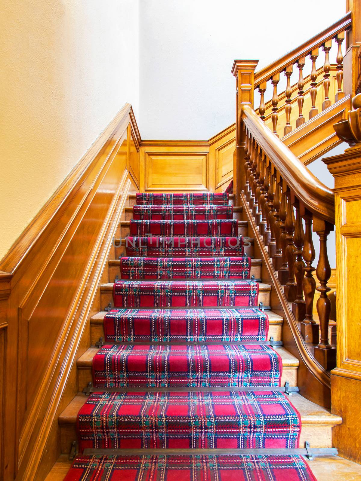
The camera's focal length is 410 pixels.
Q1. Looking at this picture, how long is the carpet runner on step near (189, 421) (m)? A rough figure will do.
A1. 0.9 m

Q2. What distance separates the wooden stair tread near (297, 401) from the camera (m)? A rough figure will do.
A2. 1.8 m

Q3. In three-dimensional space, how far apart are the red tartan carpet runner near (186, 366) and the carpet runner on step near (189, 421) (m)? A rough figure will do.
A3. 0.3 m

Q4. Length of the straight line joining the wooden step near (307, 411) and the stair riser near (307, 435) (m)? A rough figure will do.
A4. 0.1 m

